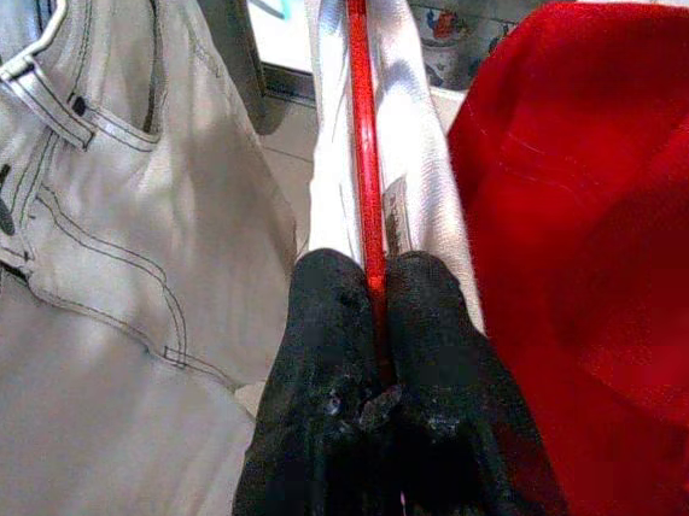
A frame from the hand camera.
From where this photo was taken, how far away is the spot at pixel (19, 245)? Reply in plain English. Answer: The picture puts the spot at pixel (19, 245) at a depth of 0.19 meters.
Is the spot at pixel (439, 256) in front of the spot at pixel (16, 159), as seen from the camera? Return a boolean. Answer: true
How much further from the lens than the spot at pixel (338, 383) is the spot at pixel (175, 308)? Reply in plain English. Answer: The spot at pixel (175, 308) is more remote from the camera than the spot at pixel (338, 383) by 0.25 meters.
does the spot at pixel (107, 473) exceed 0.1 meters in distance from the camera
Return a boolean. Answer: true
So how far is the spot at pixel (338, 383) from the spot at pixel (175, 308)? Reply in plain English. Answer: The spot at pixel (338, 383) and the spot at pixel (175, 308) are 0.27 meters apart.
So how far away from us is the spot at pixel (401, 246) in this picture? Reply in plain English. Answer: The z-distance from the camera to the spot at pixel (401, 246) is 0.11 meters.
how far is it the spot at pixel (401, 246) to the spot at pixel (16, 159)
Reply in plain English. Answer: Straight-line distance, the spot at pixel (401, 246) to the spot at pixel (16, 159): 0.16 meters.
